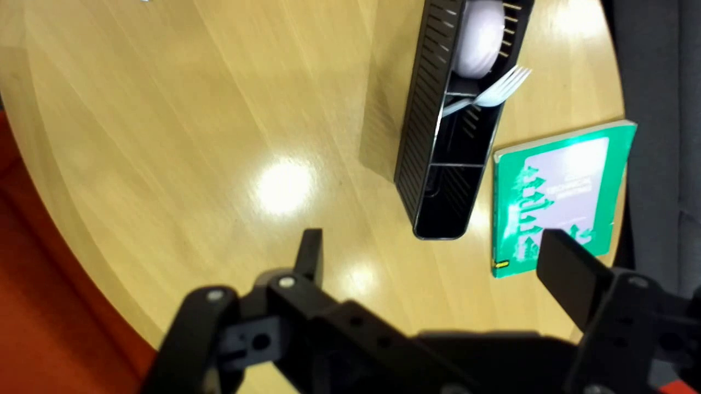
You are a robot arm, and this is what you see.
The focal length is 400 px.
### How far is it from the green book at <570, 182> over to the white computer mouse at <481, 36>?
Around 29.9 cm.

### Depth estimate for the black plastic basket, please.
Around 50.0 cm.

